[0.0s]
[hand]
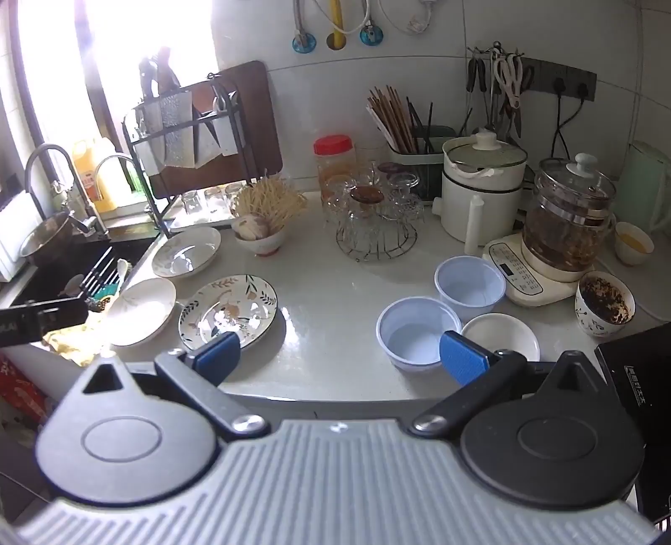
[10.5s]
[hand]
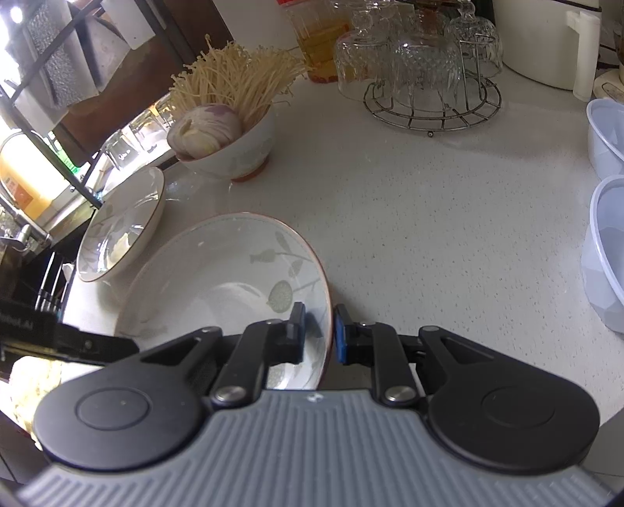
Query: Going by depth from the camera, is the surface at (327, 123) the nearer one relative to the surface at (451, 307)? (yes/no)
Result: no
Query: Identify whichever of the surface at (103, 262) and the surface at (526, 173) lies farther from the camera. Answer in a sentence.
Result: From the camera's viewpoint, the farther of the surface at (103, 262) and the surface at (526, 173) is the surface at (103, 262).
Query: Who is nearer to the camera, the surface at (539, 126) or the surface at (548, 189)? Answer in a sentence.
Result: The nearer to the camera, of the surface at (539, 126) and the surface at (548, 189), is the surface at (548, 189).
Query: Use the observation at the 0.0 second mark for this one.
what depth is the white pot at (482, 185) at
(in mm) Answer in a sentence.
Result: The white pot at (482, 185) appears at a camera distance of 506 millimetres.
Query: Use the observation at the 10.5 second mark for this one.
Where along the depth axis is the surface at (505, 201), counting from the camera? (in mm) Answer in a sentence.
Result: The distance between the lens and the surface at (505, 201) is 195 millimetres.
